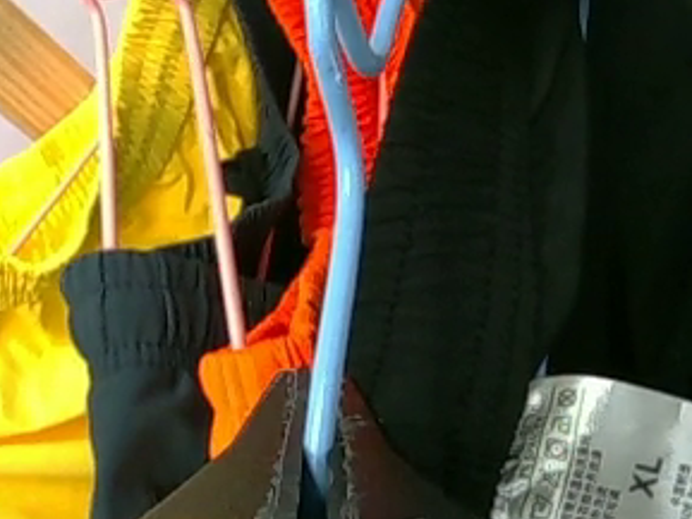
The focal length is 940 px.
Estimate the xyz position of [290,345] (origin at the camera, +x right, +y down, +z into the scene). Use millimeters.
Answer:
(-15, 24, 258)

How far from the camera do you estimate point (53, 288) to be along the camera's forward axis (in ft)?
1.526

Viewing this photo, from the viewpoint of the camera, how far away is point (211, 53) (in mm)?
491

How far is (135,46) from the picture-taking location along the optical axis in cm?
48.1

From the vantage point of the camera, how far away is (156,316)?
28.9cm

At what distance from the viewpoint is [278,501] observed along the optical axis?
10.0cm

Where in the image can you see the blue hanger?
(341, 221)

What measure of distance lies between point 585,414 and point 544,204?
0.175 ft

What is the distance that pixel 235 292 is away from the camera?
0.932ft

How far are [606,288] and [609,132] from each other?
0.043 m

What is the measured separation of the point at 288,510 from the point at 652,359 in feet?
0.591

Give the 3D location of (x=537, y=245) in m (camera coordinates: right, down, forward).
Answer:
(0.047, -0.003, 0.233)

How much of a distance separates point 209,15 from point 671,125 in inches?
11.50

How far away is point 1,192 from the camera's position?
18.91 inches

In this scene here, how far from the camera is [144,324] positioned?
289mm
